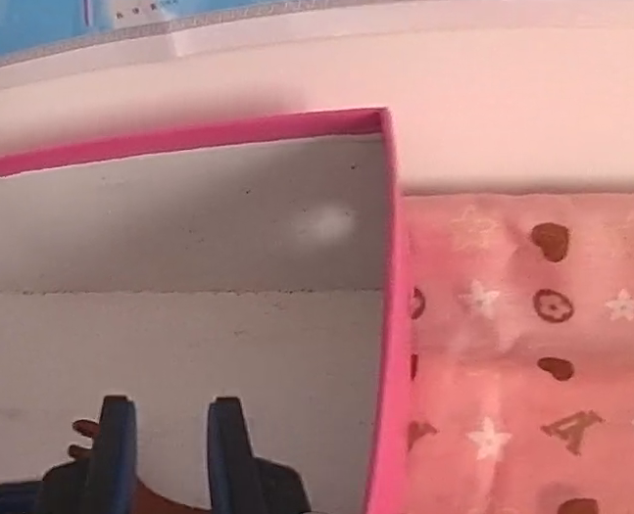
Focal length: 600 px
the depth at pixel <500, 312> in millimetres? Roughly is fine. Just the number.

285

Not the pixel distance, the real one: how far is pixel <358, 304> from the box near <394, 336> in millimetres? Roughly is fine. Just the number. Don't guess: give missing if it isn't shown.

141

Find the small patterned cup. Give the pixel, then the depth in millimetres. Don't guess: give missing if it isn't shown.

missing

